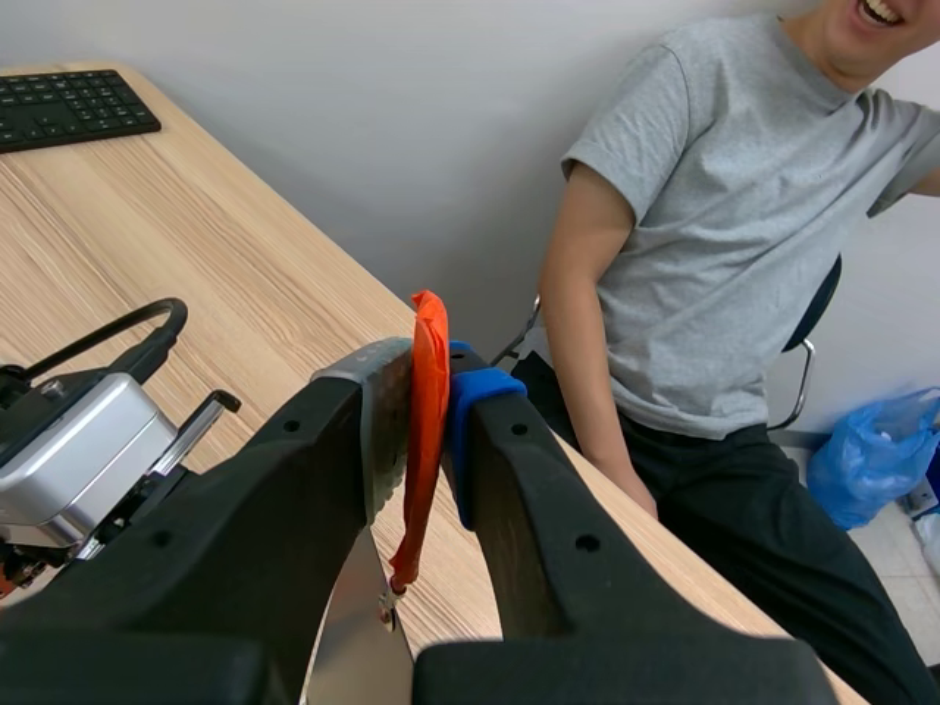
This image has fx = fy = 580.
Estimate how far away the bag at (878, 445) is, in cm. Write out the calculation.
Actual span ≈ 25.0 cm
Endpoints: (854, 412), (911, 489)
Span in the image = sqrt((911 - 854)^2 + (489 - 412)^2) = 96 px
Depth = focal length * actual span / span in the image = 580 * 25.0 / 96 = 151.0 cm
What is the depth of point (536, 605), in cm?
6.6
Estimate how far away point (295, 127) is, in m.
0.83
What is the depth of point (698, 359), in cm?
78.6
